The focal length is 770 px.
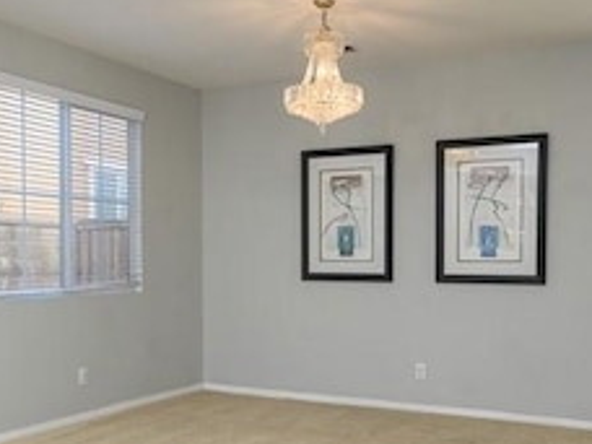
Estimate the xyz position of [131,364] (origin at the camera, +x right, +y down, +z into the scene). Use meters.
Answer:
(-1.28, 1.12, 5.83)

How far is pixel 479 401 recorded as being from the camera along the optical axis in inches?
223

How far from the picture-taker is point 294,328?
637 cm

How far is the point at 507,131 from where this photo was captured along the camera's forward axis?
5691 mm

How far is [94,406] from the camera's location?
5.45 meters

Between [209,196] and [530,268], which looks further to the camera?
[209,196]

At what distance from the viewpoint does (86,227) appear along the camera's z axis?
557 centimetres

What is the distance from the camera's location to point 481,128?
5784mm

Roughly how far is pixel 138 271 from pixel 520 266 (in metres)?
2.89

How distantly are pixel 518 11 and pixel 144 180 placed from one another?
9.86 feet

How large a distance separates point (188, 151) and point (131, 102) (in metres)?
0.79

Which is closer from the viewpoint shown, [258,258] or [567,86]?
[567,86]

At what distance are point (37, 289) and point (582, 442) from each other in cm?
371

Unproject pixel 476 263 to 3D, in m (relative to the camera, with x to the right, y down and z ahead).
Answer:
(1.33, 0.33, 5.72)

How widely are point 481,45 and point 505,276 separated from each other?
1.64m

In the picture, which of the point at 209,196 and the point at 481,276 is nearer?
the point at 481,276

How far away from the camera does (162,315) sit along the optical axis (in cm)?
622

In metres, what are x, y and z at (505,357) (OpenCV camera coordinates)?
(1.53, 1.01, 5.60)

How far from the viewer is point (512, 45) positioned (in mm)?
5538

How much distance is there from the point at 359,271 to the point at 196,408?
1683 millimetres

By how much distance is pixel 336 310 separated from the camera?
622 cm
